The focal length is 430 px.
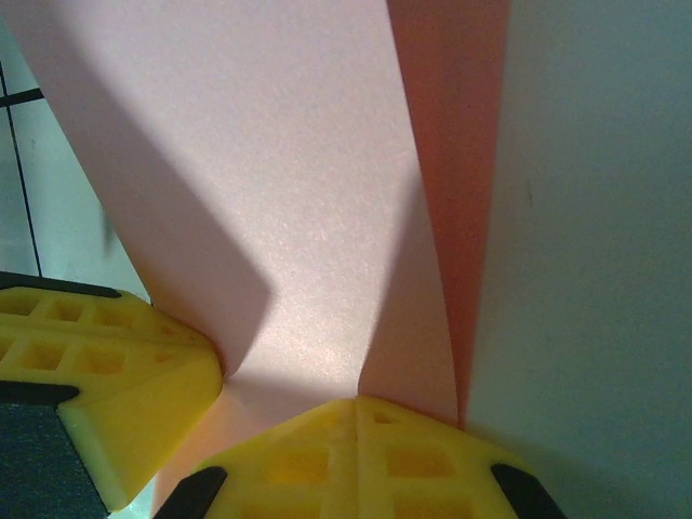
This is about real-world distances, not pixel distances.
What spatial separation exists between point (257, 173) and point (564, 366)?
7.1cm

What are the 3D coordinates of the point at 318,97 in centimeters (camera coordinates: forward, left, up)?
(8.0, 0.5, 3.1)

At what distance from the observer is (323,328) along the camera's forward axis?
9.4 cm

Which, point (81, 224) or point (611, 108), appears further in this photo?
point (81, 224)

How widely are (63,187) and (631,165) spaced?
0.183m

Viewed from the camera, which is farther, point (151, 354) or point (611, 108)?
point (151, 354)

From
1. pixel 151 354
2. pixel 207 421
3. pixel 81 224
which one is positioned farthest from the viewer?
pixel 81 224

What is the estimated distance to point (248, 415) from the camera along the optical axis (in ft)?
0.391

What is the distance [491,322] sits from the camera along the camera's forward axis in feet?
0.235

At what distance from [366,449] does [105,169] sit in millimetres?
124

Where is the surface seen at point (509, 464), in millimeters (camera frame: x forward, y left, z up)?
(64, -25, -30)

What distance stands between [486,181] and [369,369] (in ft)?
0.146

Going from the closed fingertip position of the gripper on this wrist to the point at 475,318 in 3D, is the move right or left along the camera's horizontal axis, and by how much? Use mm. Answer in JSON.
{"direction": "right", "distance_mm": 20}

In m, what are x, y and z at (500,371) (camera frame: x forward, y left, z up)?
(0.073, -0.026, -0.018)

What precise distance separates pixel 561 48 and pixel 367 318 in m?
0.055

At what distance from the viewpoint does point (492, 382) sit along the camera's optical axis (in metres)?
0.074

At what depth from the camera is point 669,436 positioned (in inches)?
2.34

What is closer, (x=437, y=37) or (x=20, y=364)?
(x=437, y=37)

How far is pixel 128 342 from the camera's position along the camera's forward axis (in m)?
0.109

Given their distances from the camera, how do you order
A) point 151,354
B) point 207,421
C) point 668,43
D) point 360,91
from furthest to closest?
point 207,421 → point 151,354 → point 360,91 → point 668,43

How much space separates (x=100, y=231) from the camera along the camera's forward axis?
15.2cm

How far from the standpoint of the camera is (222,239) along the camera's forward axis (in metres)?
0.107

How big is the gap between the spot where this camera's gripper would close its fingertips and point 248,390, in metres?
0.037

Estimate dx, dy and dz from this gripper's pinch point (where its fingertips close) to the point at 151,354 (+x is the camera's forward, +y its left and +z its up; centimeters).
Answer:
(1.5, 5.1, 1.2)

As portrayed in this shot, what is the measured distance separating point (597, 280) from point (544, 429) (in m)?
0.027

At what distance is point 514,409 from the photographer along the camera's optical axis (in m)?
0.072

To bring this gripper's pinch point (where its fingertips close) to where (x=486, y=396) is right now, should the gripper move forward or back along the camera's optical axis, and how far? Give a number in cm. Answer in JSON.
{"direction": "back", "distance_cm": 1.8}
